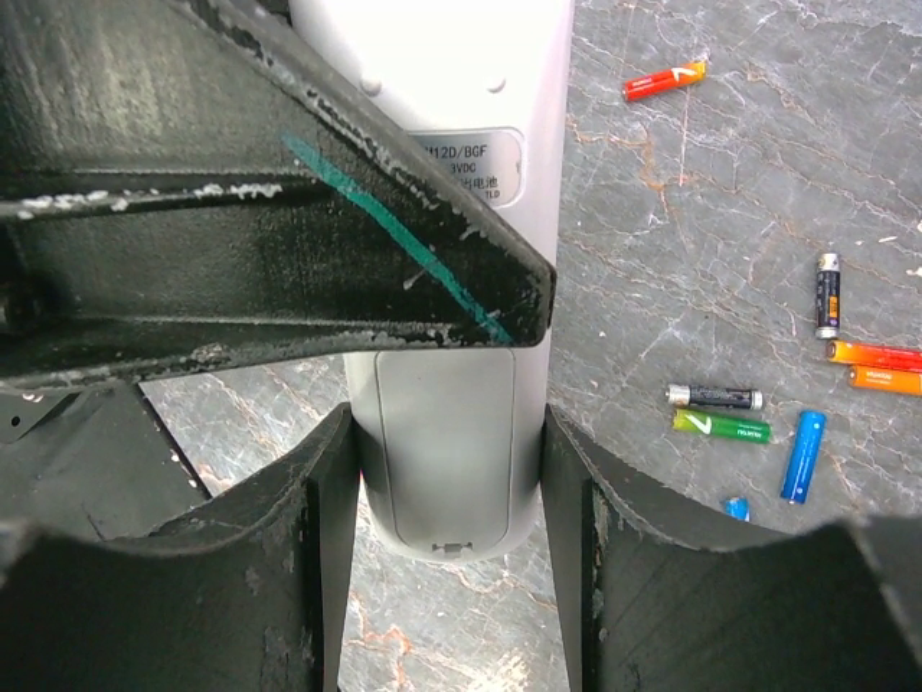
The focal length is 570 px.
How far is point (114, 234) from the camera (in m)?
0.072
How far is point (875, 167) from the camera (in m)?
0.285
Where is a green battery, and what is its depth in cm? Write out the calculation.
Pixel: (693, 421)
Edges: (675, 418), (770, 434)
Span in the image = √((770 - 675)² + (434 - 418)²) = 96 px
Physical span ≈ 4.3 cm
Depth = focal length × physical span / span in the image = 570 × 4.3 / 96 = 25.5 cm
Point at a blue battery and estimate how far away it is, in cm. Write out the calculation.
Pixel: (801, 464)
Edges: (792, 502), (815, 413)
Span in the image = √((815 - 792)² + (502 - 413)²) = 92 px
Physical span ≈ 4.2 cm
Depth = focal length × physical span / span in the image = 570 × 4.2 / 92 = 26.0 cm
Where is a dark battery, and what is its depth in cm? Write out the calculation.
Pixel: (827, 267)
Edges: (827, 254), (827, 338)
Span in the image = 338 - 254 = 84 px
Physical span ≈ 4.2 cm
Depth = focal length × physical span / span in the image = 570 × 4.2 / 84 = 28.5 cm
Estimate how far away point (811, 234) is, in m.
0.284
